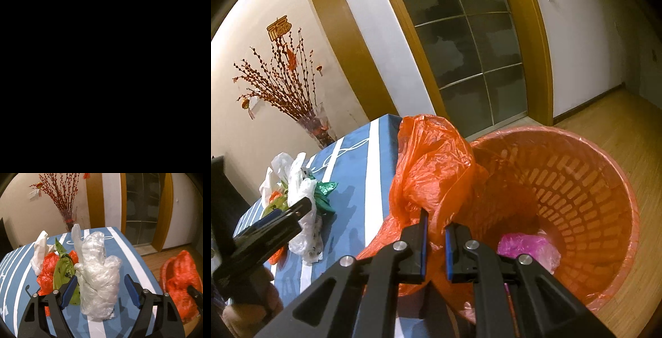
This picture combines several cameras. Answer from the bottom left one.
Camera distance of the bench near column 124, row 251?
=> 25.8 centimeters
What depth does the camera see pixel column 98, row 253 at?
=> 13.5 centimeters
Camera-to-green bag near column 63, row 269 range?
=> 14.6 centimeters
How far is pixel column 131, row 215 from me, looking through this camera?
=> 108.8 centimeters
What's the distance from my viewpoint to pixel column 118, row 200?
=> 67.1 centimeters
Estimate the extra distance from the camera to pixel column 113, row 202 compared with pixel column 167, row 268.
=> 49.1 centimeters
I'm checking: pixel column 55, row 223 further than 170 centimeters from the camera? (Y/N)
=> N
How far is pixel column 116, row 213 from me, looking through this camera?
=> 77.2 centimeters
